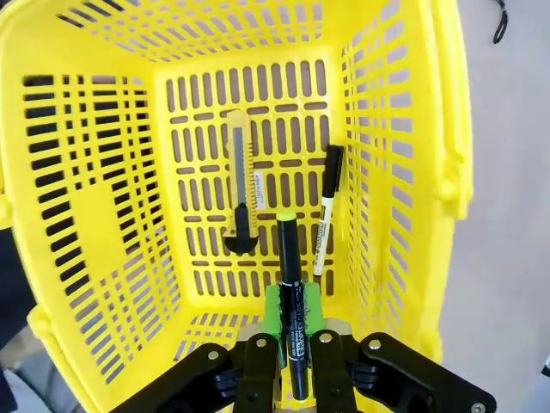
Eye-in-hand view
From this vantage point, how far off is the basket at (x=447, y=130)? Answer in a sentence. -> The estimated depth of the basket at (x=447, y=130) from the camera is 4.1 inches.
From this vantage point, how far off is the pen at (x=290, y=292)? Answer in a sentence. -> The estimated depth of the pen at (x=290, y=292) from the camera is 5.3 inches.
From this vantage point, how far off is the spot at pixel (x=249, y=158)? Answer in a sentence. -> The estimated depth of the spot at pixel (x=249, y=158) from the camera is 11.6 inches.
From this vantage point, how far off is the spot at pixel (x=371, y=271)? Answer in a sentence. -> The estimated depth of the spot at pixel (x=371, y=271) from the camera is 8.7 inches.
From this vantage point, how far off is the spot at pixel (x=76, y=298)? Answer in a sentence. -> The estimated depth of the spot at pixel (x=76, y=298) from the camera is 7.8 inches.
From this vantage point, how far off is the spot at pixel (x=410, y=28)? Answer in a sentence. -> The estimated depth of the spot at pixel (x=410, y=28) from the camera is 4.2 inches.
